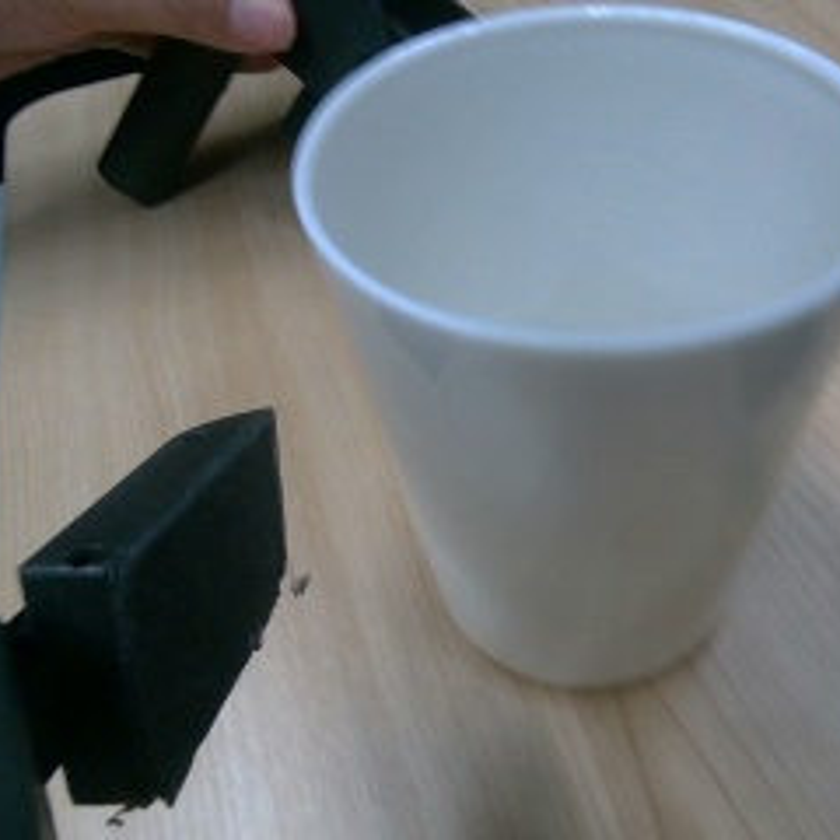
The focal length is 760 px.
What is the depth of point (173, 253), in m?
0.251
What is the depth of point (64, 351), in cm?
22.4
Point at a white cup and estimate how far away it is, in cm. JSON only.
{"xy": [603, 183], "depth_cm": 12.9}
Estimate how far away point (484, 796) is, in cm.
14.0
